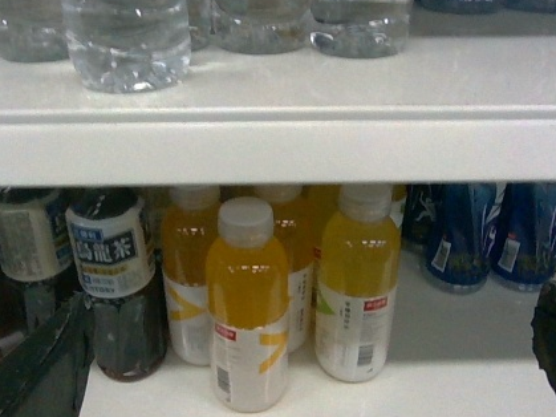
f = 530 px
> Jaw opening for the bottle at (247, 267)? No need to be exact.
roughly 2 inches
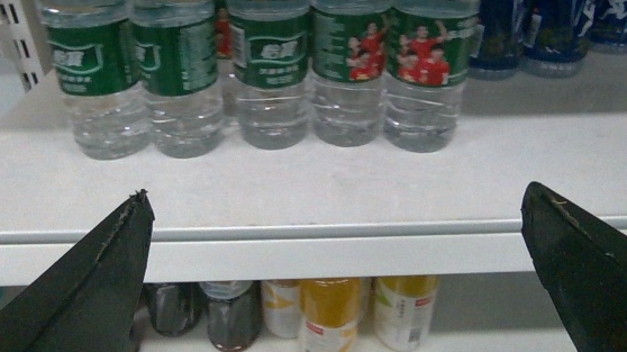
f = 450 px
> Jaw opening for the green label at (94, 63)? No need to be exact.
roughly 2 inches
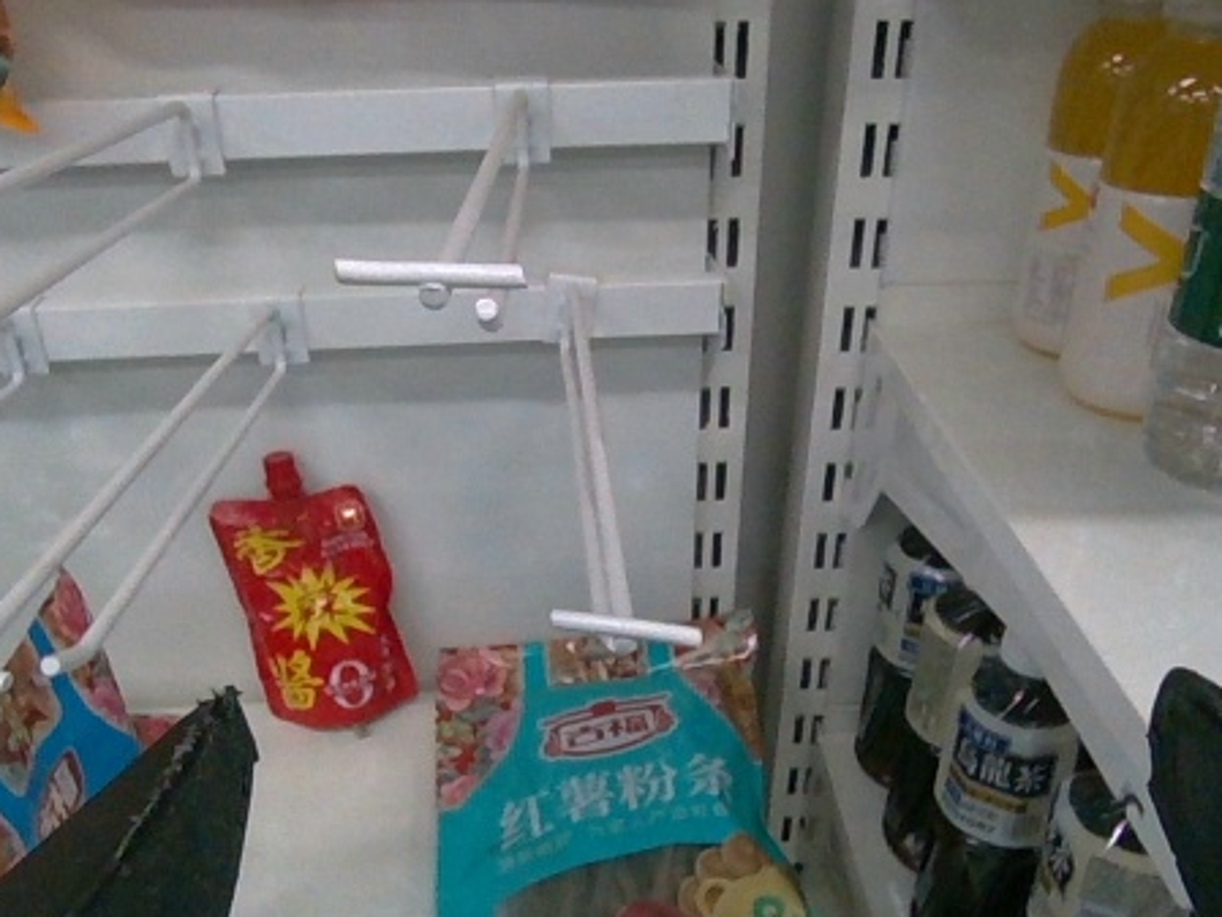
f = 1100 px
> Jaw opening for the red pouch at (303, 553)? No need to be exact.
roughly 4 inches
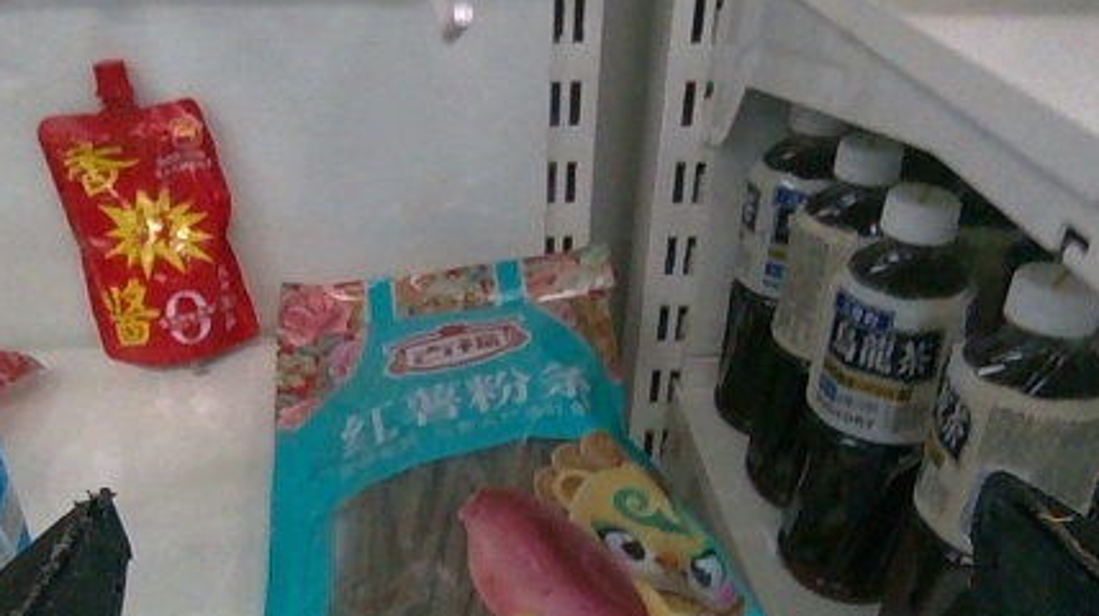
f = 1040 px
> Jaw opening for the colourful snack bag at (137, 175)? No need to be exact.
roughly 3 inches
